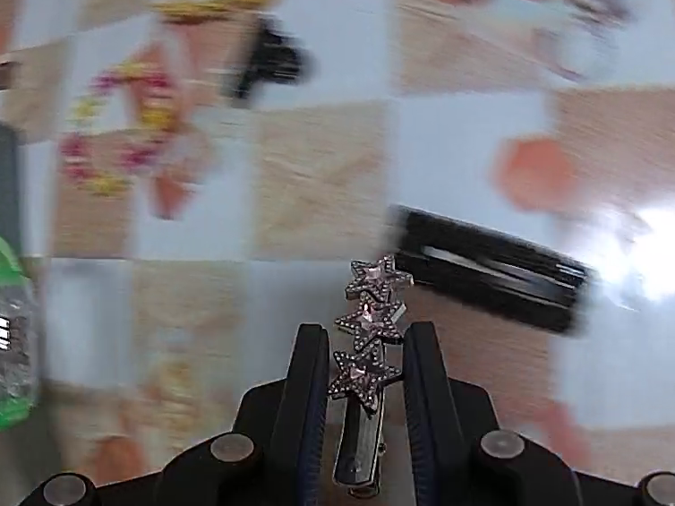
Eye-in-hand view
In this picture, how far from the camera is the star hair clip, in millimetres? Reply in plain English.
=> It's roughly 132 millimeters from the lens.
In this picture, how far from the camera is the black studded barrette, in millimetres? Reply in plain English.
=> It's roughly 201 millimeters from the lens.
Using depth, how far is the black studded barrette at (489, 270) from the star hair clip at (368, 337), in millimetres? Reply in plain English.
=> About 84 millimeters, straight-line.
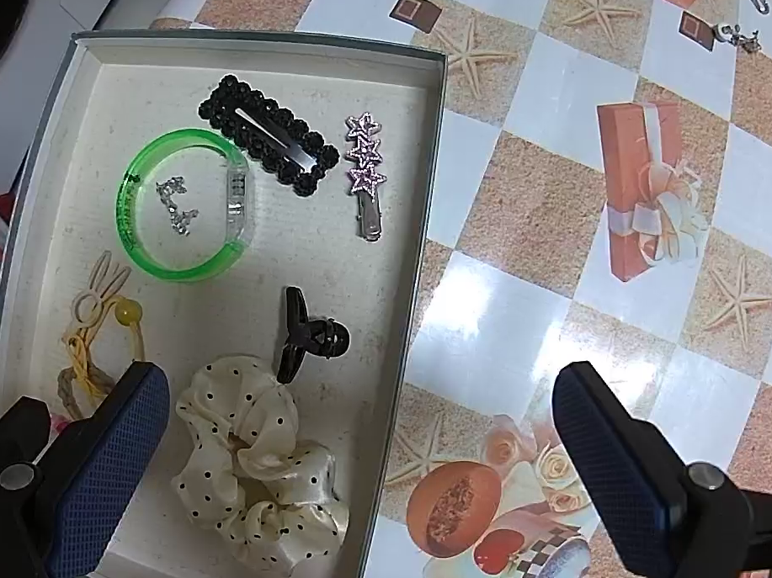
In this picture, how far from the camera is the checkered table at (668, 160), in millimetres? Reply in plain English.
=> It's roughly 238 millimeters from the lens.
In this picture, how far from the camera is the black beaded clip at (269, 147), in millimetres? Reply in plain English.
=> It's roughly 245 millimeters from the lens.
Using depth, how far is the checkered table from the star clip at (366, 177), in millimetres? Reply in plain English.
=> About 160 millimeters, straight-line.
